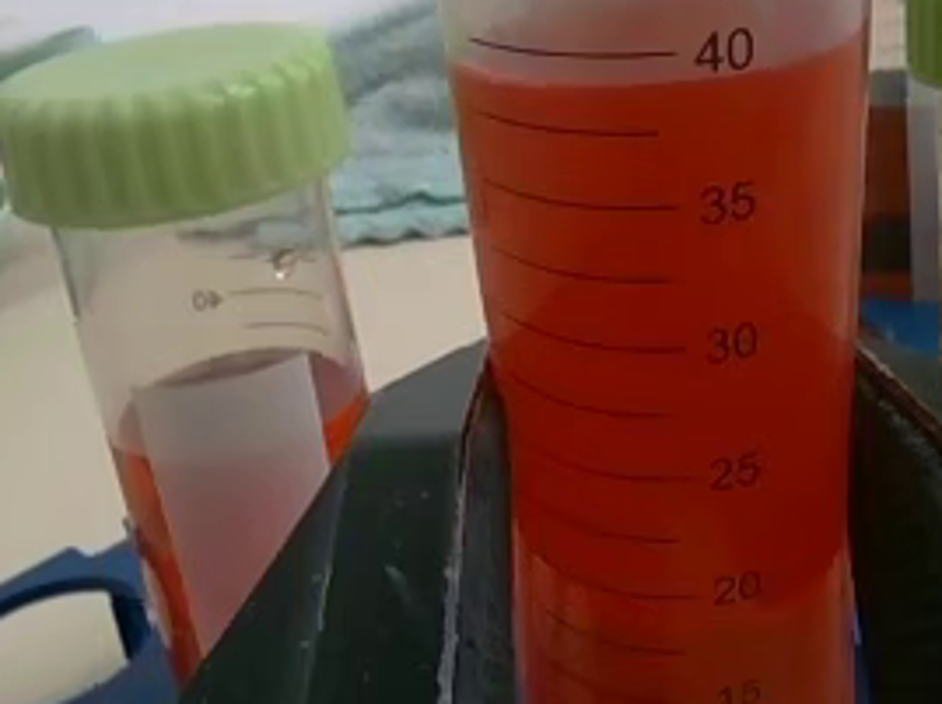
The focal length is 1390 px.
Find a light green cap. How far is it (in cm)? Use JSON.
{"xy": [162, 127], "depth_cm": 12.7}
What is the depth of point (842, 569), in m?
0.10
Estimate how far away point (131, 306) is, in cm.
13.7
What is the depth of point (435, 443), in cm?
8.4
